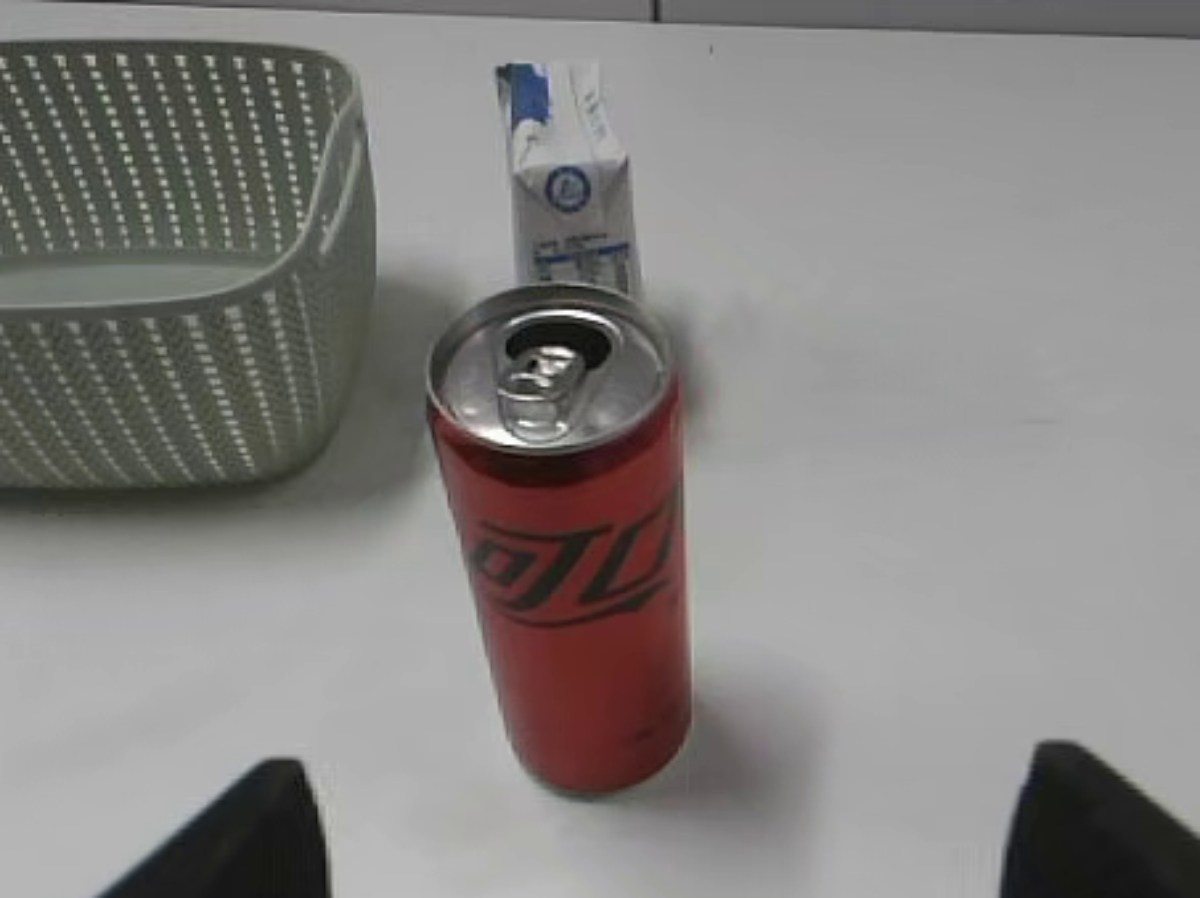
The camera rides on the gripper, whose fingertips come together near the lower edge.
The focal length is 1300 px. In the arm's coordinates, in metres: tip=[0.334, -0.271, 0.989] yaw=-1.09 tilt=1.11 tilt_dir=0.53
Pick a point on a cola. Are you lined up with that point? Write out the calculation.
Cola: at (565, 547)
Where the gripper would land if it went straight down: below the image
Offset right in the image ~ -0.029 m
Offset up in the image ~ 0.127 m
Image right, in the arm's axes = (cos(yaw), sin(yaw)) = (cos(-1.09), sin(-1.09)) = (0.462, -0.887)
Image up, in the arm's axes = (-sin(yaw), cos(yaw)) = (0.887, 0.462)
Move = offset right * image right + offset up * image up = -0.029 * (0.462, -0.887) + 0.127 * (0.887, 0.462) = (0.099, 0.084) m
Goal = tip + move = (0.334, -0.271) + (0.099, 0.084) = (0.433, -0.187) m
Distance to move = sqrt(0.099**2 + 0.084**2) = 0.130 m
Lined up (within 0.02 m)? 0.130 >= 0.02, so no
